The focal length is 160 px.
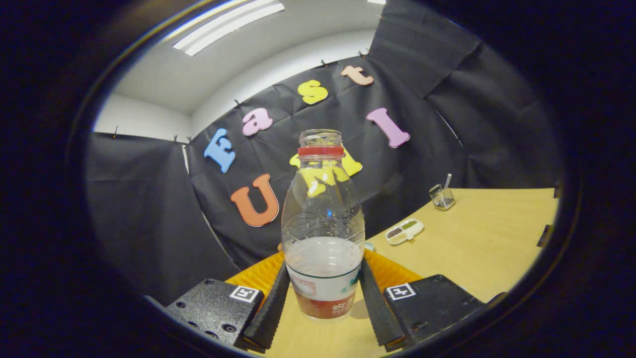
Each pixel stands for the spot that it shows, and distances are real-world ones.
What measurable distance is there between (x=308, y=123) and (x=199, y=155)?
928 mm

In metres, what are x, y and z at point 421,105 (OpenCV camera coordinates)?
(0.692, -0.642, 0.850)

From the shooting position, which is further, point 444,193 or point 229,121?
point 229,121

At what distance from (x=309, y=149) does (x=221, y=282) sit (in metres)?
0.114

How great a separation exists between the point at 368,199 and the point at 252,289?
31.87 inches

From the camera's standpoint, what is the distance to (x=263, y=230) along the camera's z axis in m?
0.877

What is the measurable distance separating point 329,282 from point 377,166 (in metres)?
0.832

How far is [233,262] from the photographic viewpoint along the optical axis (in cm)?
84.0

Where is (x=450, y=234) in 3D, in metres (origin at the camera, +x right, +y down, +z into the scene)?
(0.405, 0.181, 0.373)

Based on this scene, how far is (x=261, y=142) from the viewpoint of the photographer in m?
0.972

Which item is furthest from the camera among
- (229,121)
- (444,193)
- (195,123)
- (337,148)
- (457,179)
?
(195,123)

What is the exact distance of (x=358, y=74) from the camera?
3.126 feet

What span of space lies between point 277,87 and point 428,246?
143.5 cm

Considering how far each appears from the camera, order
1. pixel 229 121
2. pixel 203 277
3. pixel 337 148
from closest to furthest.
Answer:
1. pixel 337 148
2. pixel 203 277
3. pixel 229 121

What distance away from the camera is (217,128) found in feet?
3.439

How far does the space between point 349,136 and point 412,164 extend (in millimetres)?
410

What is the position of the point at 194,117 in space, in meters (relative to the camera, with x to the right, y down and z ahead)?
(-1.419, -0.862, 1.209)

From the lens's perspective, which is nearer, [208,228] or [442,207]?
[442,207]

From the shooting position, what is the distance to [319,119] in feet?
3.109

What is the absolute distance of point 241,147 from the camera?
991 millimetres

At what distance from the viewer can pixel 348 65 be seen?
0.980 meters

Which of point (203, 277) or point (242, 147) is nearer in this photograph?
point (203, 277)

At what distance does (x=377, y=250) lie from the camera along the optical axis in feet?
1.798
